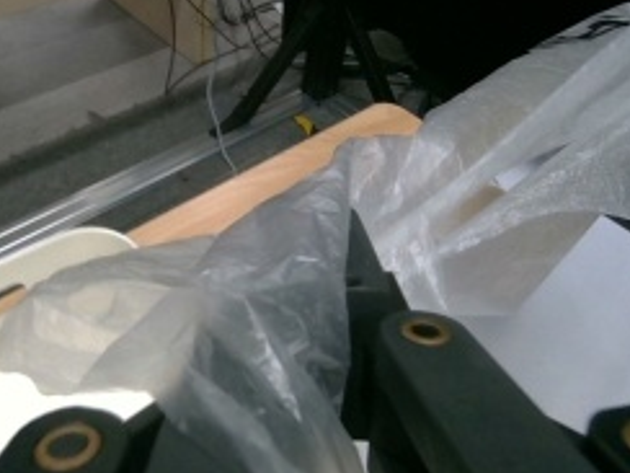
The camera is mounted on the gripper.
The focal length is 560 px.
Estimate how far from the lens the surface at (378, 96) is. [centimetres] Close to 155.4 centimetres.
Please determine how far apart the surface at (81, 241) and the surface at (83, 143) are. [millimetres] The distance is about 1153 millimetres.
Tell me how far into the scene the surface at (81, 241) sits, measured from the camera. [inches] Close to 13.0 inches.
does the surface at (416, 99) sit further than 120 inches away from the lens no
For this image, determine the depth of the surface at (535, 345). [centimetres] The surface at (535, 345) sits about 43.9 centimetres away.
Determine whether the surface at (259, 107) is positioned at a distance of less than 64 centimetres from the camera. no
